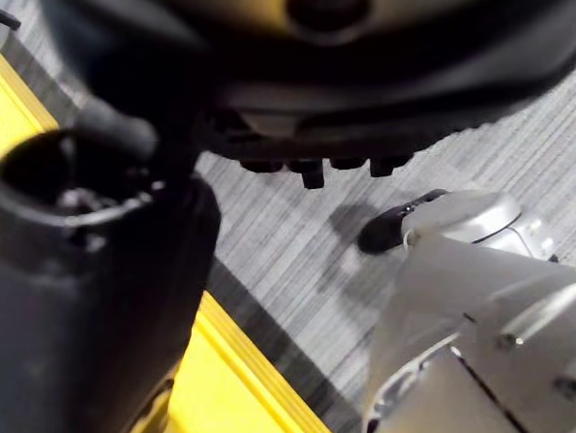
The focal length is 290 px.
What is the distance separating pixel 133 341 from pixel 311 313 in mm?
624

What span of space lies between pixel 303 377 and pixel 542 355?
2.110 feet

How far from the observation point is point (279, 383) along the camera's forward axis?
46.4cm

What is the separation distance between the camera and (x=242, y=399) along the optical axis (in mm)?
448

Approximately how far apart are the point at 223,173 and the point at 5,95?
478 mm

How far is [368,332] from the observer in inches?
23.42

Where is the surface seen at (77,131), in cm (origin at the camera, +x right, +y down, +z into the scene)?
(-3.3, -1.3, 4.8)

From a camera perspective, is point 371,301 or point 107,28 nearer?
point 107,28

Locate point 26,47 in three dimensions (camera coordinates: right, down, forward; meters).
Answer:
(-0.817, -0.527, 0.932)

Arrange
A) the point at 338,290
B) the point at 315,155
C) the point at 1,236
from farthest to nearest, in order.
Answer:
1. the point at 338,290
2. the point at 315,155
3. the point at 1,236

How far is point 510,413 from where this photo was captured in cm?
7.6

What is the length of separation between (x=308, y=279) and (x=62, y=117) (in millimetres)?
842

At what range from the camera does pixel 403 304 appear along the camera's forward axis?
146 millimetres

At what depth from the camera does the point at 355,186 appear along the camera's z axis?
606 millimetres

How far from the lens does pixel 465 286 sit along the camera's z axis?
13.8 cm

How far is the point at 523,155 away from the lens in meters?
0.508

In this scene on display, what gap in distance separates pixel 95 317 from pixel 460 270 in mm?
162

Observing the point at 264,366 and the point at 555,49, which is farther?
the point at 264,366

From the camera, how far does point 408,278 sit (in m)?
0.172

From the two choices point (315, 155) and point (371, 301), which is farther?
point (371, 301)

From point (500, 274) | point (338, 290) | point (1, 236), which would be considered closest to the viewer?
point (1, 236)

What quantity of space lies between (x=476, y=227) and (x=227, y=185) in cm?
56.0

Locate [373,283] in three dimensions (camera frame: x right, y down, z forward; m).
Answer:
(0.175, 0.138, 0.593)
